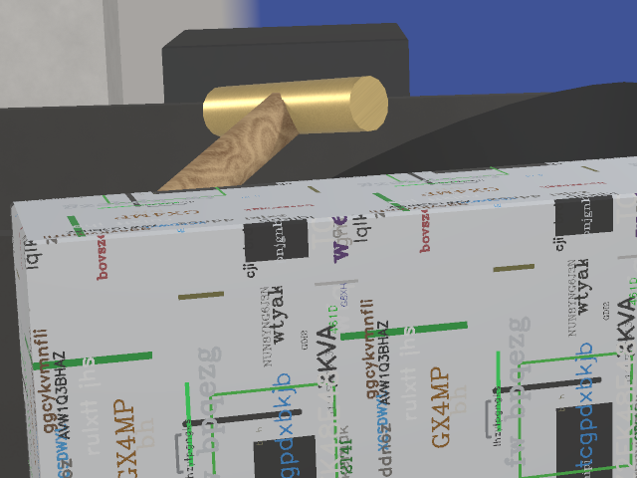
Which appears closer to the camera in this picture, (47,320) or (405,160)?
(47,320)

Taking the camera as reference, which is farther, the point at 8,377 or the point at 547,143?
the point at 547,143

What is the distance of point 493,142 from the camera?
62.9 cm

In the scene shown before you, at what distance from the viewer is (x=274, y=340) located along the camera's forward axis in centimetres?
35.8

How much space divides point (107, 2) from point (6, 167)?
2.08 metres

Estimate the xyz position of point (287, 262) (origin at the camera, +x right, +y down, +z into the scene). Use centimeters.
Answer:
(-0.7, 0.5, 35.5)

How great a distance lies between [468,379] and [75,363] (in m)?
0.09

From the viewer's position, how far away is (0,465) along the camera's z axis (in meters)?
0.56

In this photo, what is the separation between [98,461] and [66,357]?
25mm

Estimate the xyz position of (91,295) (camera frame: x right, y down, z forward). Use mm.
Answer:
(-49, 12, 346)

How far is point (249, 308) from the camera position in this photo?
0.35 metres

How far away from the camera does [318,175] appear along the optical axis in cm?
93.4

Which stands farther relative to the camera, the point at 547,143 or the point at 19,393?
the point at 547,143

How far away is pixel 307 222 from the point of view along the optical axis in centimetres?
35.5

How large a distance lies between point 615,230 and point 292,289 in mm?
78

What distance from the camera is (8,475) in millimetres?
566

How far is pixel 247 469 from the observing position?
36.2cm

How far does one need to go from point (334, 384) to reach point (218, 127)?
0.49 metres

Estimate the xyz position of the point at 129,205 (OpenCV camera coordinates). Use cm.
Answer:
(-4.5, -0.8, 38.0)

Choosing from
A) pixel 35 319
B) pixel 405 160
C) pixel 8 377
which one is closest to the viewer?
pixel 35 319

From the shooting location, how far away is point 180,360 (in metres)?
0.35

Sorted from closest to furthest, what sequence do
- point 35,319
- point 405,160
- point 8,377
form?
point 35,319 < point 8,377 < point 405,160

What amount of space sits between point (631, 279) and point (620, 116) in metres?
0.30
